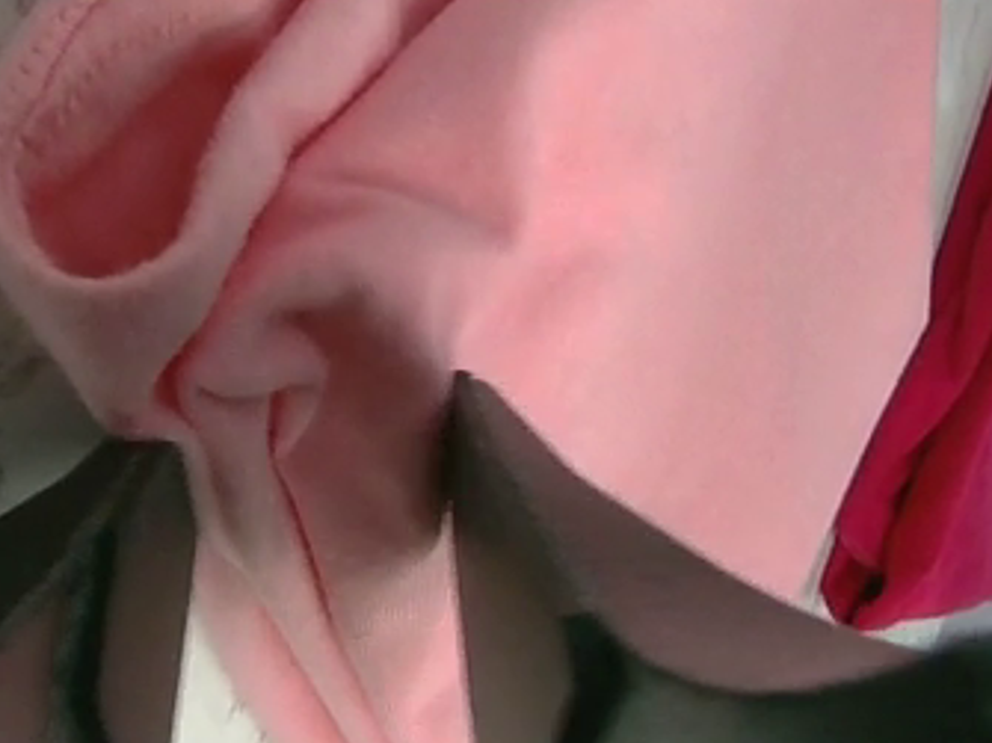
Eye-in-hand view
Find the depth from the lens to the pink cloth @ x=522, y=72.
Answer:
145 millimeters
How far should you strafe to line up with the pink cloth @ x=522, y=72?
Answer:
right 26 millimeters
